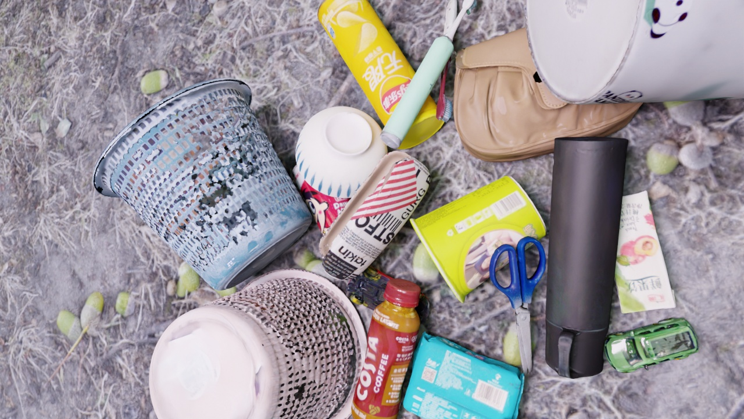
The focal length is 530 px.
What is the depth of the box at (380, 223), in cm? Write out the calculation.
Edge pixels: (418, 160), (328, 274)
Physical span across the view ≈ 16.7 cm
Apparent span = √((418 − 328)² + (274 − 160)²) = 145 px
Depth = focal length × physical span / apparent span = 530 × 16.7 / 145 = 61.0 cm
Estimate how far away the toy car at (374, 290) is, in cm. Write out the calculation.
Edge pixels: (349, 281), (429, 311)
Physical span across the view ≈ 10.7 cm
Apparent span = √((429 − 349)² + (311 − 281)²) = 85 px
Depth = focal length × physical span / apparent span = 530 × 10.7 / 85 = 66.7 cm
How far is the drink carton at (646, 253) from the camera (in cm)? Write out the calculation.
Edge pixels: (626, 195), (649, 310)
Physical span across the view ≈ 12.5 cm
Apparent span = √((649 − 626)² + (310 − 195)²) = 117 px
Depth = focal length × physical span / apparent span = 530 × 12.5 / 117 = 56.6 cm
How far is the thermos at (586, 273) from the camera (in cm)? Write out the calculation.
Edge pixels: (590, 137), (576, 378)
Physical span across the view ≈ 24.4 cm
Apparent span = √((590 − 576)² + (378 − 137)²) = 241 px
Depth = focal length × physical span / apparent span = 530 × 24.4 / 241 = 53.7 cm
